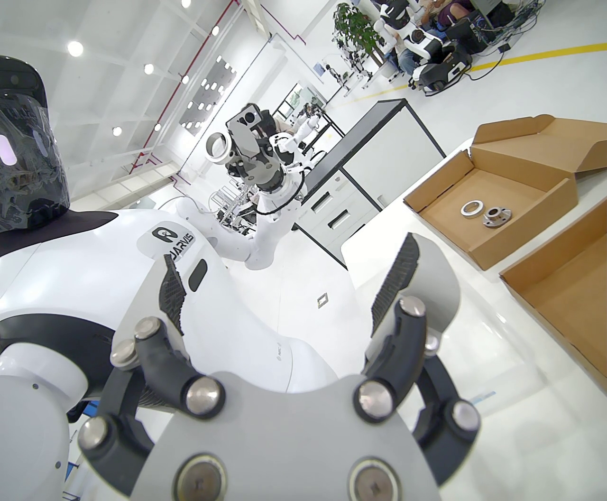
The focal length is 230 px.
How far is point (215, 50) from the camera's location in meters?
4.532

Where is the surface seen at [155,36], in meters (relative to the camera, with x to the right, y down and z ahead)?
(-2.288, -3.575, 3.665)

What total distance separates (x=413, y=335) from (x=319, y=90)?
5.614 m

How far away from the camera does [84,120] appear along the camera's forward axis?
142.07 inches

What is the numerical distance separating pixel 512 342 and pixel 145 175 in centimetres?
638.6

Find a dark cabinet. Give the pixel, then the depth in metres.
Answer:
(398, 136), 0.968 metres

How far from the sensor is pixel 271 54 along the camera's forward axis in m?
4.490

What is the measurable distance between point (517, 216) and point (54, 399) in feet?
2.344

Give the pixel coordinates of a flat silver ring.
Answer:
(472,207)

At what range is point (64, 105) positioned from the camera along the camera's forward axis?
10.659ft

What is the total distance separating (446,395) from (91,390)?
36.7 centimetres

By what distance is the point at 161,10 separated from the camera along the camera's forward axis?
11.113 feet

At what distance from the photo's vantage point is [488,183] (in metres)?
0.559

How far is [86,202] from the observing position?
431.6 centimetres

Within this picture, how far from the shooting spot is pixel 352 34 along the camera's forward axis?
3.375 meters

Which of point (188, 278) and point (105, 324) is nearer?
point (105, 324)

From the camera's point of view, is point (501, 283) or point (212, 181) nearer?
point (501, 283)

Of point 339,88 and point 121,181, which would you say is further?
point 121,181

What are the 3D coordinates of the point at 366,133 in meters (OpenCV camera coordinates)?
(0.334, -0.487, 0.977)
